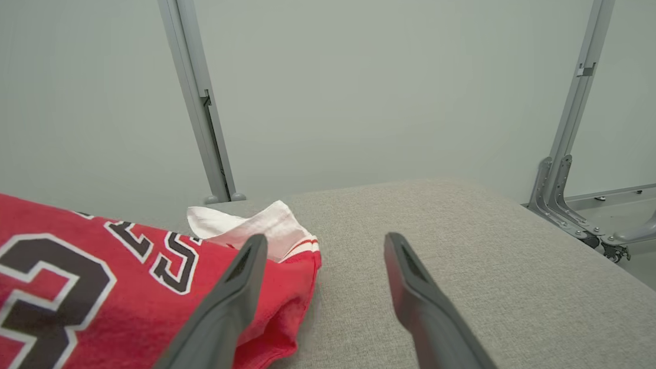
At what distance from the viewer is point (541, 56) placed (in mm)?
788

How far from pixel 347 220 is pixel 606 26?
0.955m

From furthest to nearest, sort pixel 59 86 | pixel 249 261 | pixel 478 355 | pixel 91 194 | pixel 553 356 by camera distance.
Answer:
pixel 91 194, pixel 59 86, pixel 553 356, pixel 249 261, pixel 478 355

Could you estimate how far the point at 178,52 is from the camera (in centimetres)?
63.7

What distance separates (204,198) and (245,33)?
0.430m

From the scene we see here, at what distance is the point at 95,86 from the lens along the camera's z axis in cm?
63.4

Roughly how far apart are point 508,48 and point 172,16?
2.648 ft

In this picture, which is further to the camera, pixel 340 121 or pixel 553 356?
pixel 340 121

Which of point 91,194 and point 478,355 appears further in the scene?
point 91,194

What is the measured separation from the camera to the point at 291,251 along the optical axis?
0.255 metres

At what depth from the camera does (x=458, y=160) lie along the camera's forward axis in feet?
2.890

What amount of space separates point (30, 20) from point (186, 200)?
1.643 ft

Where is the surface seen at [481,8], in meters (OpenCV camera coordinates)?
(0.368, -0.422, 0.710)

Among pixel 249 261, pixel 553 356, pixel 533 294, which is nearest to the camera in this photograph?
pixel 249 261

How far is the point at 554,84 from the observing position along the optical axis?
83.0cm

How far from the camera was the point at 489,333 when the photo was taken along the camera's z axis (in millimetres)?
219

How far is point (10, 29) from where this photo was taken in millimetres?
555

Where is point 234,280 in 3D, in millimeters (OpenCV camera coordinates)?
(-26, 27, 81)

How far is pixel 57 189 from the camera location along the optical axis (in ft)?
2.350

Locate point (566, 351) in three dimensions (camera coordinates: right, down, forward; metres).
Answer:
(0.170, 0.119, 0.204)

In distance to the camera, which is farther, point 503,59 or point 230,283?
point 503,59

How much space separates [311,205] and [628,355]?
34.5 centimetres

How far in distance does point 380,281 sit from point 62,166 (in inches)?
33.02
